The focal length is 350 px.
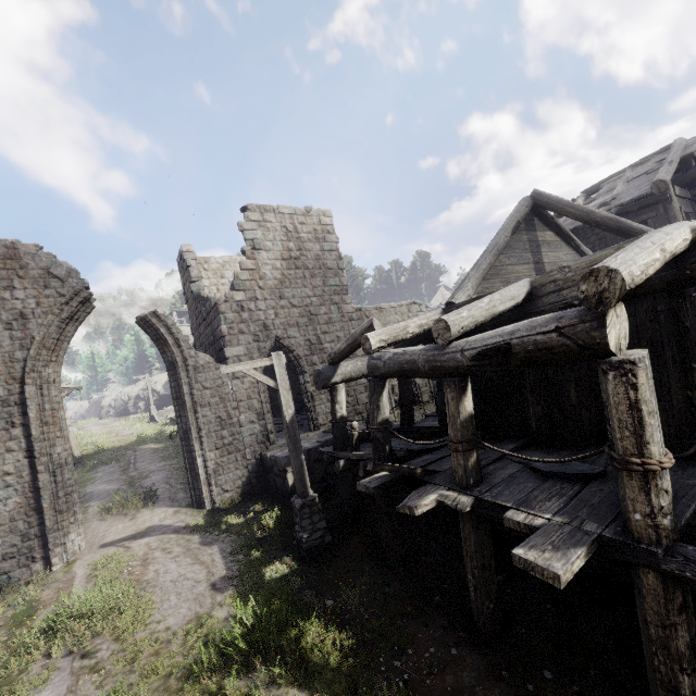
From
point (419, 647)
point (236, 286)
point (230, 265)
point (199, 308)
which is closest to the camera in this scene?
point (419, 647)

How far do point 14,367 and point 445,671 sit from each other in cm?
1234

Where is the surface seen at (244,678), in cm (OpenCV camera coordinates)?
(-153, 486, 512)

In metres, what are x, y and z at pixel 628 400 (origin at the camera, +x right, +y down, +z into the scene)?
(2.67, 0.50, 3.31)

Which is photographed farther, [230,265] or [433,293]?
[433,293]

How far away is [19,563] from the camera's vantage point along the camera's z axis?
904 cm

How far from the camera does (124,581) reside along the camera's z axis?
811cm

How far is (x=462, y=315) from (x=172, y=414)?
101 feet

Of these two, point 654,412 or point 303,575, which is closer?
point 654,412

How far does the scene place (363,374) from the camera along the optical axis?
971 centimetres

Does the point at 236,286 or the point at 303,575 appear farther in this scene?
the point at 236,286

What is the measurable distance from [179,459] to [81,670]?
42.9 feet

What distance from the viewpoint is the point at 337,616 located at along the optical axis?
20.3 ft

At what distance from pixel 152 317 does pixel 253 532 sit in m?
7.52

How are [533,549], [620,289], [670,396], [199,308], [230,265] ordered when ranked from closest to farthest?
[620,289] < [533,549] < [670,396] < [199,308] < [230,265]

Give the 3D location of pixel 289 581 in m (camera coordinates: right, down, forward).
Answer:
(-1.19, 4.79, 7.14)

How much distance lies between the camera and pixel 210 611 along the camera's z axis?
6.61 m

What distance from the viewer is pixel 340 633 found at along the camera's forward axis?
5.80 m

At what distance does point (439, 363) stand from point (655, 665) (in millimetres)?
3806

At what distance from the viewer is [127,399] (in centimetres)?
4944

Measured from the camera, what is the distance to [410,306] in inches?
771

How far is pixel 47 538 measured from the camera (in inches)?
363

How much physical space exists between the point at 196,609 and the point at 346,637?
3124 mm
